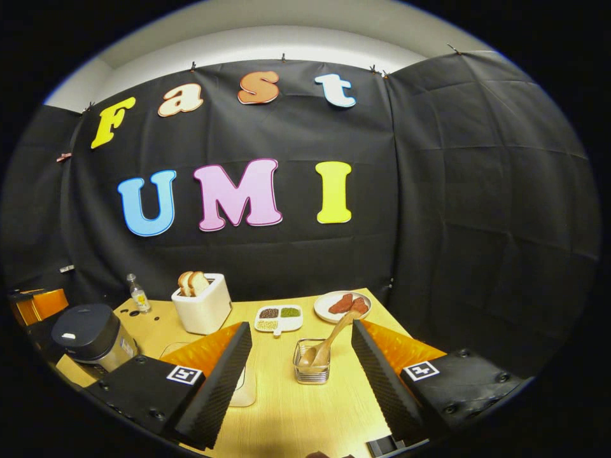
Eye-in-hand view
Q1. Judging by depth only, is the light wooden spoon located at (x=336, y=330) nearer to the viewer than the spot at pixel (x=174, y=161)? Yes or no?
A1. Yes

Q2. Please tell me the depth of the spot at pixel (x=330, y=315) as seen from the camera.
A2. ~614 millimetres

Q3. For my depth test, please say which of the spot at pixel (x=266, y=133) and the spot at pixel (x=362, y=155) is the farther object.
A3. The spot at pixel (x=362, y=155)

